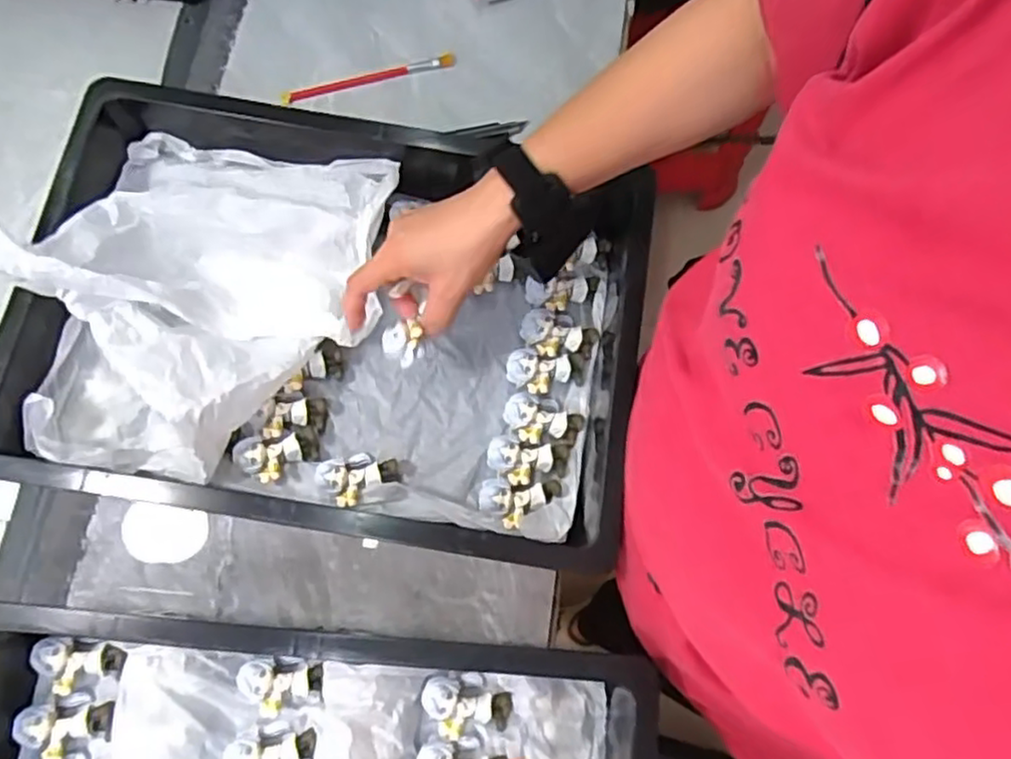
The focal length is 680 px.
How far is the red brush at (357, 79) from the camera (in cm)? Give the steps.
Edges: (280, 101), (455, 58)
Physical span across the line of sight: about 17.0 cm
Span in the image = sqrt((455 - 280)^2 + (101 - 58)^2) = 180 px
Depth = focal length * physical span / span in the image = 680 * 17.0 / 180 = 64.2 cm
